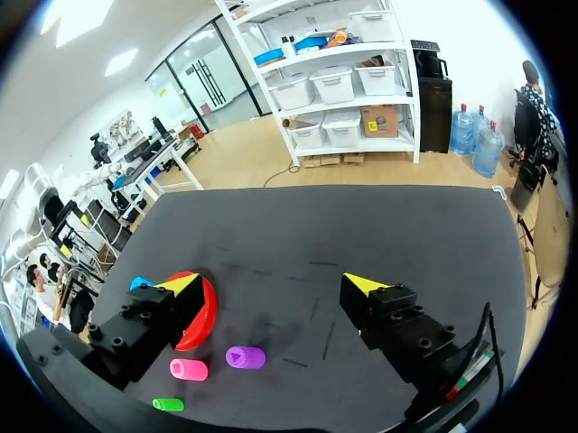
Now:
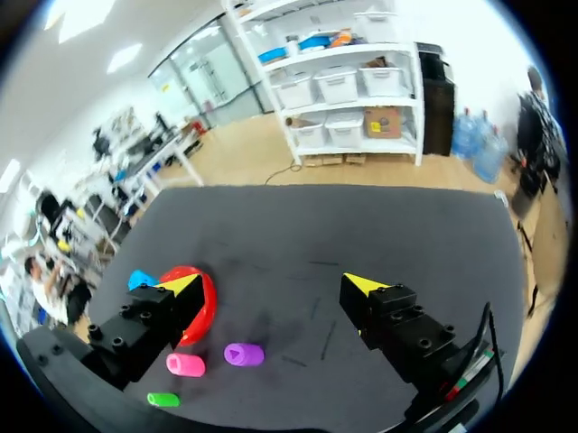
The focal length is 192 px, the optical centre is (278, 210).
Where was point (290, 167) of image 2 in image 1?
[288, 168]
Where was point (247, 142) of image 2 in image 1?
[246, 144]
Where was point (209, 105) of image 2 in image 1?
[206, 109]
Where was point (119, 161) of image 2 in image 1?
[118, 166]
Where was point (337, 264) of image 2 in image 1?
[335, 265]
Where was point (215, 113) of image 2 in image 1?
[213, 116]
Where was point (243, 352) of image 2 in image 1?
[244, 354]
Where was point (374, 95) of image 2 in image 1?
[370, 94]
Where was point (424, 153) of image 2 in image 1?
[422, 151]
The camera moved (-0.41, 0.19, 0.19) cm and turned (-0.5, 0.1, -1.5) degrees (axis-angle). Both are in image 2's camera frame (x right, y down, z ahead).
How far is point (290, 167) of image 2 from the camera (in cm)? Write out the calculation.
In image 1: (288, 168)
Lens distortion: small
Corrected for the turn = (288, 168) rotated by (0.5, -0.1, 1.5) degrees = (289, 167)
Shift in x = 289 - 290 = -1 px, too small to triangulate
Depth by eye ≈ 173.7 cm
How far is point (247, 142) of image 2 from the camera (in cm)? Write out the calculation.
In image 1: (246, 144)
Lens distortion: small
Corrected for the turn = (246, 144) rotated by (0.5, -0.1, 1.5) degrees = (247, 141)
Shift in y = 141 - 142 = -1 px, too small to triangulate
Depth by eye ≈ 252.0 cm
